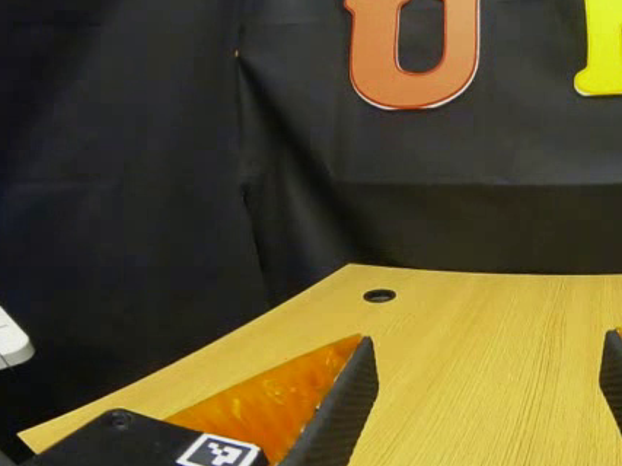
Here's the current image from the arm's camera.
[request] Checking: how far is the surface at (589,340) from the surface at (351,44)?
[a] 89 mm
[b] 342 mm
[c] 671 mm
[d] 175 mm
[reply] [c] 671 mm
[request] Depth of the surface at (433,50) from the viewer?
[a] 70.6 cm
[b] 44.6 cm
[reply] [a] 70.6 cm
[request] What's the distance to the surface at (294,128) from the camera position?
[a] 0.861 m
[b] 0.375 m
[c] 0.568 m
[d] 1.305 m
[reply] [a] 0.861 m
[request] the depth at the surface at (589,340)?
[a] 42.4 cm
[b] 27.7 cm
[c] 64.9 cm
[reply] [a] 42.4 cm
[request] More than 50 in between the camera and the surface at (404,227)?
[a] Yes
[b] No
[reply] [b] No
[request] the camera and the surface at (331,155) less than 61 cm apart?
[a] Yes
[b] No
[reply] [b] No
